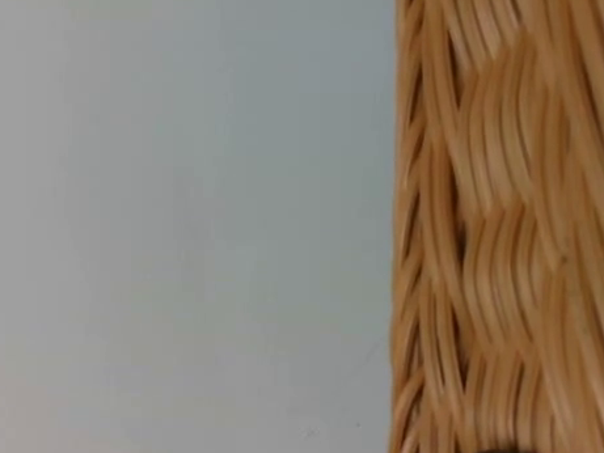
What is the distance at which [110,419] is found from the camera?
279 millimetres

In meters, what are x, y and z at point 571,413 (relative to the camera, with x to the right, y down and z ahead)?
(0.032, 0.022, 0.097)

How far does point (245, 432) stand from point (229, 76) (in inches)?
5.58

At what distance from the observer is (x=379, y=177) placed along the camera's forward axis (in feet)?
1.12

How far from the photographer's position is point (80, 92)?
30.4cm

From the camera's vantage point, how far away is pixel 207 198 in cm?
31.1

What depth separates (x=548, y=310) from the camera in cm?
10.3

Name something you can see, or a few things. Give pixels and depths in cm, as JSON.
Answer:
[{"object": "basket", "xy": [532, 236], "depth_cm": 11.1}]

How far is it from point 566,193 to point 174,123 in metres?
0.23

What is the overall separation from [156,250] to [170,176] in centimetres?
3.0

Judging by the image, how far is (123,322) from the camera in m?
0.29

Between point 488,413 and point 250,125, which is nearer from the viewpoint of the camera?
point 488,413

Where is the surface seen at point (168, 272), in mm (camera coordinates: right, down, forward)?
(-50, 17, 299)

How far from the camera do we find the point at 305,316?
1.032 ft

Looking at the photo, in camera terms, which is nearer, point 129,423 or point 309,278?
point 129,423

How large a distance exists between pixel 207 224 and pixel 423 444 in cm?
18.6

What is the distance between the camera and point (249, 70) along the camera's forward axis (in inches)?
13.11
